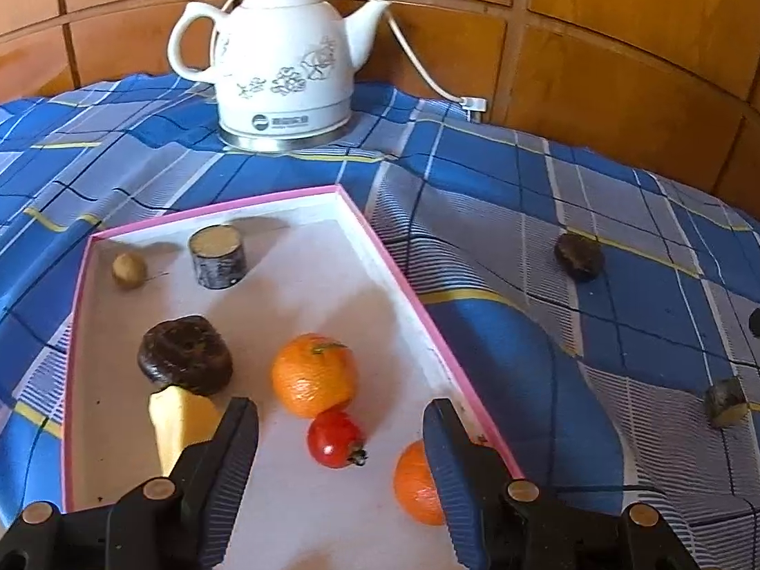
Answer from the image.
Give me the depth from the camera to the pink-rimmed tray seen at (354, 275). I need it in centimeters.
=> It's 27.5 centimeters away.
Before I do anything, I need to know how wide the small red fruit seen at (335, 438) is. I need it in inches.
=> 1.0 inches
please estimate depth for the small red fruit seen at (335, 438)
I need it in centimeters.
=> About 17.4 centimeters.
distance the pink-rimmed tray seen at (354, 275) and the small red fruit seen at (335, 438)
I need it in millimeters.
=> Estimated: 126 millimeters.
